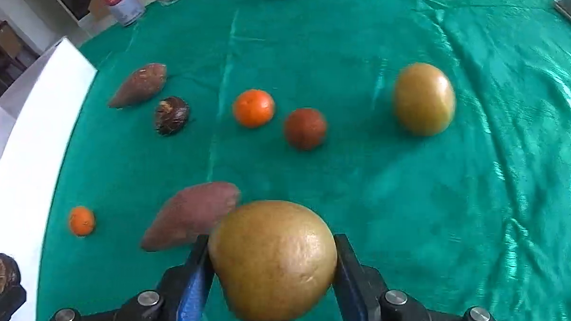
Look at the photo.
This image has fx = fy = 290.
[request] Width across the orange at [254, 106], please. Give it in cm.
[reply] 3.5 cm
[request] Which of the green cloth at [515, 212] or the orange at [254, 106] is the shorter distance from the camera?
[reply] the green cloth
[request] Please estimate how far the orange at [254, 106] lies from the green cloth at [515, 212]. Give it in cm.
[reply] 21.9 cm
